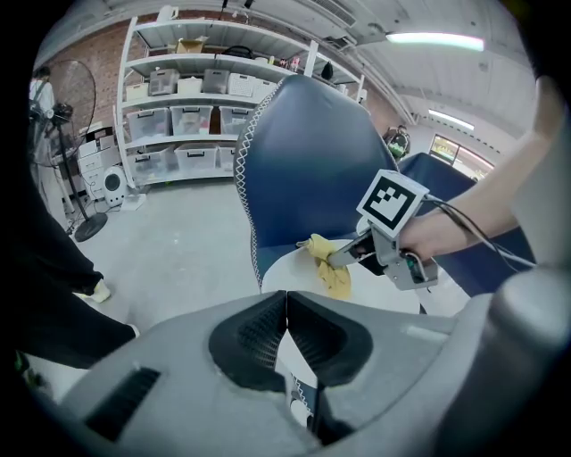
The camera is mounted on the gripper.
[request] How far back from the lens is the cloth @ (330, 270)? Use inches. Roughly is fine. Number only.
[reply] 10
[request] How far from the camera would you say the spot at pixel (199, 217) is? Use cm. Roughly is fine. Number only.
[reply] 103
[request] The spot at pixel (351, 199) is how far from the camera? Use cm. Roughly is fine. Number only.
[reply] 34
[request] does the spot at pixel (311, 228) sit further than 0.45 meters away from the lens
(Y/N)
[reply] N.
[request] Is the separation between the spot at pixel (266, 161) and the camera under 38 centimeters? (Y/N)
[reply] Y.
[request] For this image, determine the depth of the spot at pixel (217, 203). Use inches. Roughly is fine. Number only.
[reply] 49
